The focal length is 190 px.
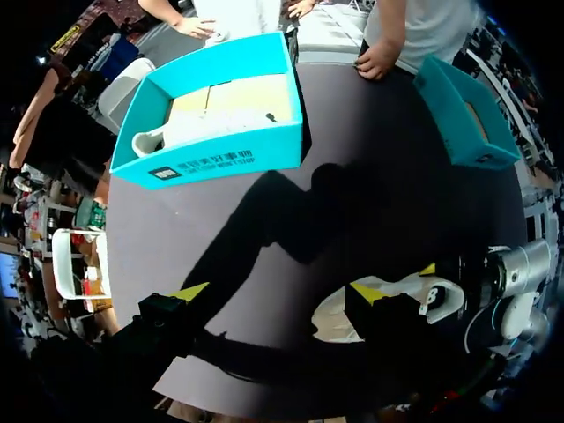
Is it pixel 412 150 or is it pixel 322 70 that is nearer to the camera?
pixel 412 150

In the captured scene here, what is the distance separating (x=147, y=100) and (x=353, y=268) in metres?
0.62

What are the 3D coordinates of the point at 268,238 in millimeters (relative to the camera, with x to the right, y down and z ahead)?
(-22, 41, 339)

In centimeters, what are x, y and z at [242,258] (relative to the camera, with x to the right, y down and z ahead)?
(-7.0, 8.0, 33.8)

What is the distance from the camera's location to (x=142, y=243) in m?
0.37

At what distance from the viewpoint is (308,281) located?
0.32 meters

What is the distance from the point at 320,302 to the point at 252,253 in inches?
6.16

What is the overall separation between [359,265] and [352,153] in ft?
0.73

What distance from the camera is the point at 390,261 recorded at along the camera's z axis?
309 millimetres

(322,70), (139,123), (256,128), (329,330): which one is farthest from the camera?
(322,70)

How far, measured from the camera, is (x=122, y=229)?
1.249 feet

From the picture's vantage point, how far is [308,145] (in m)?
0.36

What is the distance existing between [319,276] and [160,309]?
29.5 cm

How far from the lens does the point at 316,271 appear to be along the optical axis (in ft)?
1.05

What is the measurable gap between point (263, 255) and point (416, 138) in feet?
1.46

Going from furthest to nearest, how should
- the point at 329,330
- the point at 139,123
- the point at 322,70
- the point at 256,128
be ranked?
the point at 322,70
the point at 139,123
the point at 329,330
the point at 256,128

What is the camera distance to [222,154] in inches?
10.69

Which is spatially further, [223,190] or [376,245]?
[223,190]

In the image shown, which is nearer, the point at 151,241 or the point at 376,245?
the point at 376,245

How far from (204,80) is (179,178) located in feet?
0.96

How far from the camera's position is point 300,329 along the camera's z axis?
0.31 meters

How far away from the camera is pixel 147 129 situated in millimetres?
347

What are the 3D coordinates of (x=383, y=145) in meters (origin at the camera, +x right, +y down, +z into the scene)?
(0.226, -0.153, 0.343)
